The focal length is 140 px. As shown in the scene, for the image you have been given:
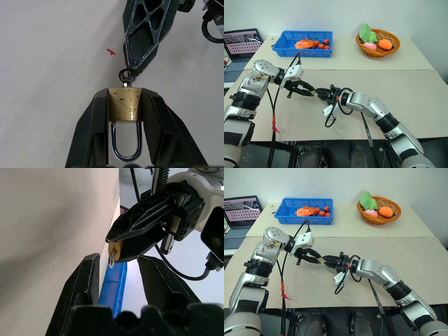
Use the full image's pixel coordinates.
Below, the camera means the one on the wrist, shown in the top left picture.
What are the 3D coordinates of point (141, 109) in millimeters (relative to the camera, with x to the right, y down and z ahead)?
(19, 16, 90)

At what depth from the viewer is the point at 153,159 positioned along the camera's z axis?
0.070 metres

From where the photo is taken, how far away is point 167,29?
0.080 metres

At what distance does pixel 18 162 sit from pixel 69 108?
0.074 meters

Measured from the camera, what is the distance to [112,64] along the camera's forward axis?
0.188 meters

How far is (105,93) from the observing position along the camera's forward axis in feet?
0.299

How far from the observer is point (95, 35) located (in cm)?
21.0

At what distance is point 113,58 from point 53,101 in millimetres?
96

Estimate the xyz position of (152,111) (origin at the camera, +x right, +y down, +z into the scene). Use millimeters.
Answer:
(21, 14, 72)

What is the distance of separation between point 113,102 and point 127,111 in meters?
0.011

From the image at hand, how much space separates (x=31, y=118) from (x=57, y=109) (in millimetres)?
31

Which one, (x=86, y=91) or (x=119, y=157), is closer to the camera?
(x=119, y=157)

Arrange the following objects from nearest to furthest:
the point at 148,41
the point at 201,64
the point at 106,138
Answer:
the point at 106,138 < the point at 148,41 < the point at 201,64

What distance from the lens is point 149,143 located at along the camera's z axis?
3.02 inches

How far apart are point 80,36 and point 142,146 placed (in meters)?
0.182

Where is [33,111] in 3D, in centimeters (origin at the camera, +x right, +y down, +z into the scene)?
(-9.5, 3.3, 16.6)

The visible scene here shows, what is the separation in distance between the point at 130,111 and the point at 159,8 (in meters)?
0.066

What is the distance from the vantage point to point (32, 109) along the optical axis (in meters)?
0.167

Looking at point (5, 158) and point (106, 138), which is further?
point (5, 158)

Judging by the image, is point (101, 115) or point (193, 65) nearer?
point (101, 115)

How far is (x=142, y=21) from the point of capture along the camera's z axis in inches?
3.27

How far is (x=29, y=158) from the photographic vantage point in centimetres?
14.5

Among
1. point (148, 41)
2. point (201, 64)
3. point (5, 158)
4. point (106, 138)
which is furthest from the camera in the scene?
point (201, 64)
